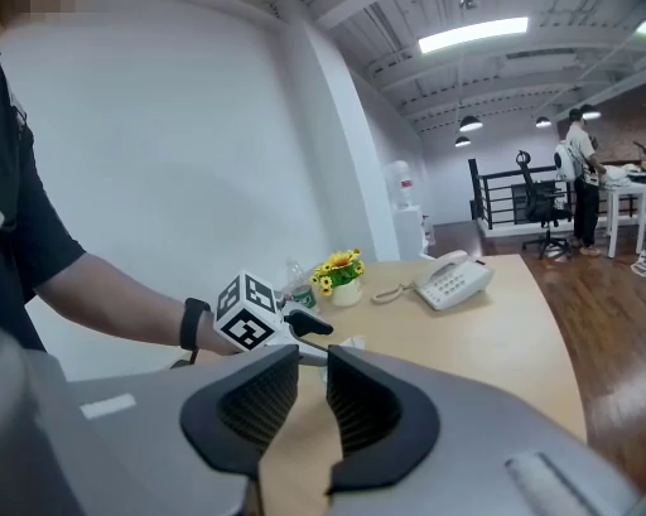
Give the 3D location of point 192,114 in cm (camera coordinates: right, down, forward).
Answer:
(-56.2, -62.8, 60.7)

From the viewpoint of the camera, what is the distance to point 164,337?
215 mm

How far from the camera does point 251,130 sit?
2.790 ft

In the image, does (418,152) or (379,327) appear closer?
(379,327)

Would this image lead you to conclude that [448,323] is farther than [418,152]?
No

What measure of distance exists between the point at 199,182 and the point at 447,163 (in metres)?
6.01

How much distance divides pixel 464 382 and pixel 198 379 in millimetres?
109

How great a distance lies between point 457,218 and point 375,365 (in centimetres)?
605.0

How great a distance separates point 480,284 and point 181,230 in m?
0.99

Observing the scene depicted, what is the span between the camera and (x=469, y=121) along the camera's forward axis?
2889 mm

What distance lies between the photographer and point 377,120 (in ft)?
8.78

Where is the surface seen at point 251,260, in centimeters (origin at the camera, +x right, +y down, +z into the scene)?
(-32.8, 1.2, 84.4)

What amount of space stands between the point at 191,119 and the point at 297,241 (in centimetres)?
80.4

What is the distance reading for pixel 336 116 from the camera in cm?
106.9

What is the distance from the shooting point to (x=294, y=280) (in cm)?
56.0

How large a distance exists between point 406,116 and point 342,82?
4.02 metres

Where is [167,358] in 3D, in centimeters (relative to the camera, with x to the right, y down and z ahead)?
(-55.6, 36.6, 52.0)

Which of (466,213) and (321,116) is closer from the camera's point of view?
(321,116)

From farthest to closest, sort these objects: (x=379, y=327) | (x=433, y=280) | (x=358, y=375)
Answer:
(x=433, y=280), (x=379, y=327), (x=358, y=375)

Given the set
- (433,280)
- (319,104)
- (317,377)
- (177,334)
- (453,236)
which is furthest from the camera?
(453,236)

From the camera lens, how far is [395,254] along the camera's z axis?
5.276 ft

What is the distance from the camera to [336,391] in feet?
0.31

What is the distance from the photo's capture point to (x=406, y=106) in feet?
12.20
